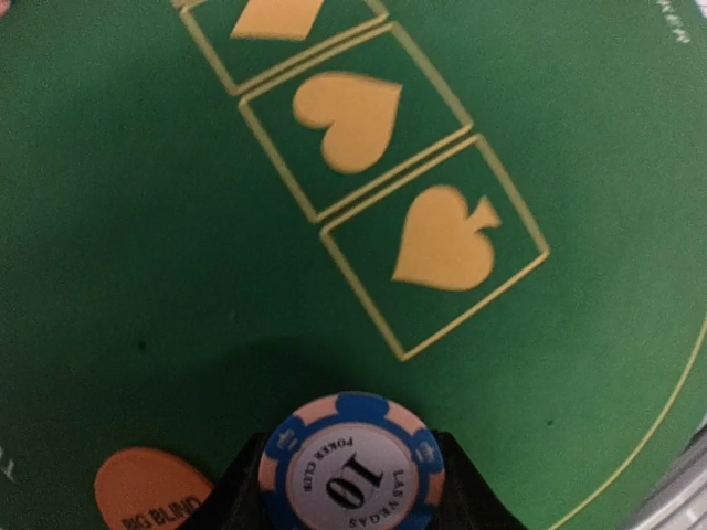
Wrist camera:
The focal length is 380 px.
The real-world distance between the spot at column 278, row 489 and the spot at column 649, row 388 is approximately 13.5 cm.
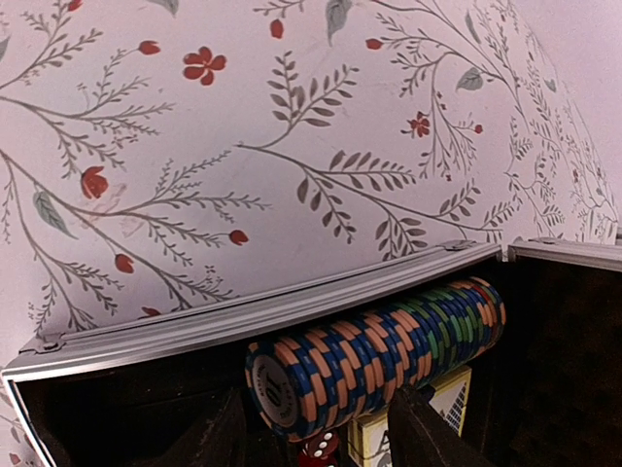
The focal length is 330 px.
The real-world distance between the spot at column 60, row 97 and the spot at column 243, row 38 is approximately 7.6 cm.
